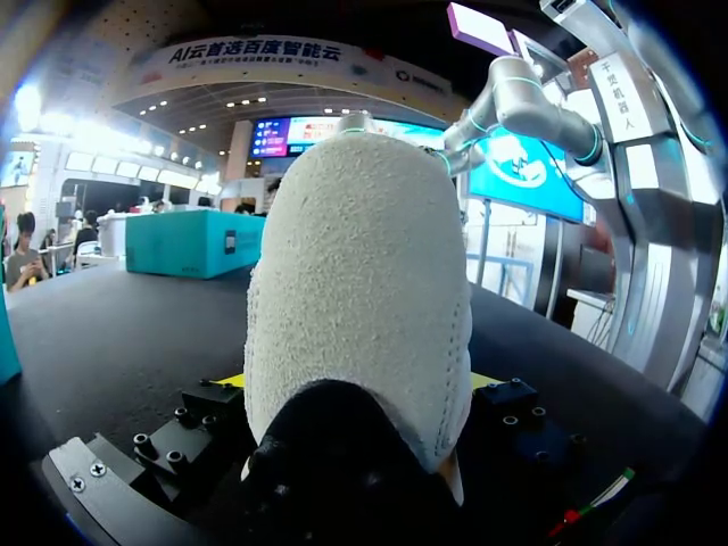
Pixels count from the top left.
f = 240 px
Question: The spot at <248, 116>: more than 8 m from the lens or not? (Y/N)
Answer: N

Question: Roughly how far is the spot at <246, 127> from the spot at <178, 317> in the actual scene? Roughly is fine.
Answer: about 7.5 m

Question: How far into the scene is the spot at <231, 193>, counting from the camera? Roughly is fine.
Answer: about 5.1 m

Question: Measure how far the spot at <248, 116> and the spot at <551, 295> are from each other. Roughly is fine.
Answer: about 7.9 m

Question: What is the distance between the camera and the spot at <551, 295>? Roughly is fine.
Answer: about 1.5 m

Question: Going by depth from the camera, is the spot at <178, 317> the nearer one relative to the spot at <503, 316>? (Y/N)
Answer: Y

